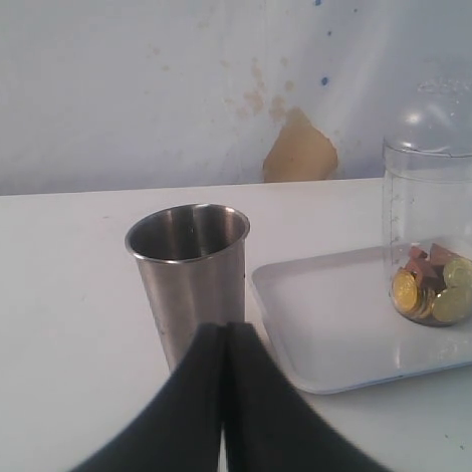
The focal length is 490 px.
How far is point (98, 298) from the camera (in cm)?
47.2
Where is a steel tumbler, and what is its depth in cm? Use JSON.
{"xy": [190, 276], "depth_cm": 30.5}
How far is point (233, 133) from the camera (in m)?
0.711
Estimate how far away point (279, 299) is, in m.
0.450
